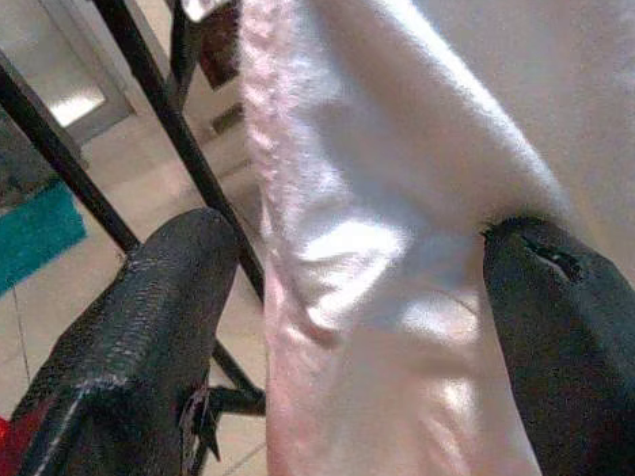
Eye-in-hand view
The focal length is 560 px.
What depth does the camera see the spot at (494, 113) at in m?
0.083 m.

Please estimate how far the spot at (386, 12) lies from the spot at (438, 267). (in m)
0.049 m.

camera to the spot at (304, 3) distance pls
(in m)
0.081 m.

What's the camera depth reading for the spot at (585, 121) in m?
0.086 m.

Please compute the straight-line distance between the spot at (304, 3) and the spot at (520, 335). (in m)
0.060 m.

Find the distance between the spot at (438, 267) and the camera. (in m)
0.106 m.

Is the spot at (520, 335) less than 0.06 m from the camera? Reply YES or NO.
NO.

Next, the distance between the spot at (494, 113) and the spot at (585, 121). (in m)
0.016 m.

